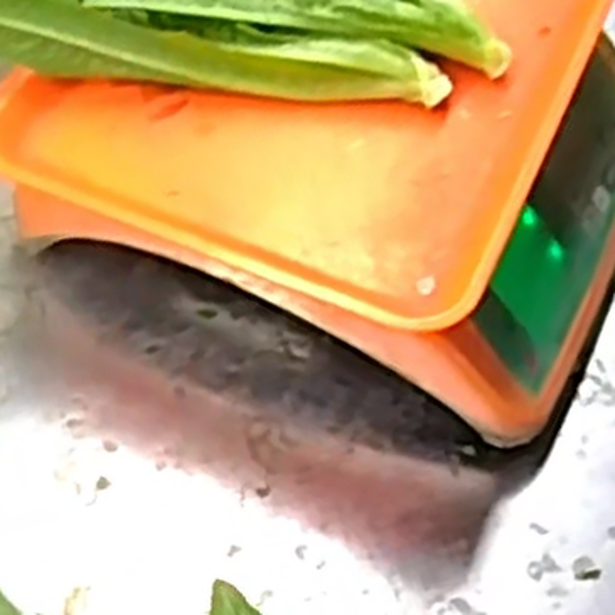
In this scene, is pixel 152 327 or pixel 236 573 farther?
pixel 152 327

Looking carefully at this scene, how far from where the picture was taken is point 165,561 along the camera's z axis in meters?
0.54

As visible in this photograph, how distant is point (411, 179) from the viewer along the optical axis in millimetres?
519

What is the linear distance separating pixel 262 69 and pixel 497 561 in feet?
0.83

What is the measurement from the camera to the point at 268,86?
53.6 cm

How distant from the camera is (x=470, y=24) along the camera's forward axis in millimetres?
537

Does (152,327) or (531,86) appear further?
(152,327)

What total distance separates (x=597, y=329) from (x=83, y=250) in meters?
0.27

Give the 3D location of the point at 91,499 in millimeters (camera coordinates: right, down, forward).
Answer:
(-102, 91, 552)

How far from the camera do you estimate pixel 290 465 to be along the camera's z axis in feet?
1.86

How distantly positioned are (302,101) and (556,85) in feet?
0.39

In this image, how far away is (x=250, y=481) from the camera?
0.56m

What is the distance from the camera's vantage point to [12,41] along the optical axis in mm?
506

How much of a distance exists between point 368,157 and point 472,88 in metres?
0.07

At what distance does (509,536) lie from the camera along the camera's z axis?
0.55m

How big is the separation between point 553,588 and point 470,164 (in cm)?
19.8

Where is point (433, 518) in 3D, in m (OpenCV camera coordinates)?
(0.060, 0.100, 0.553)

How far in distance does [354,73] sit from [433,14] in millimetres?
45

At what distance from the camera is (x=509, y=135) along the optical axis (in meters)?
0.53

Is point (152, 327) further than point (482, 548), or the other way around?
point (152, 327)

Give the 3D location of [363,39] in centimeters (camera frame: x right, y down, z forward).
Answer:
(2.5, -12.1, 52.8)
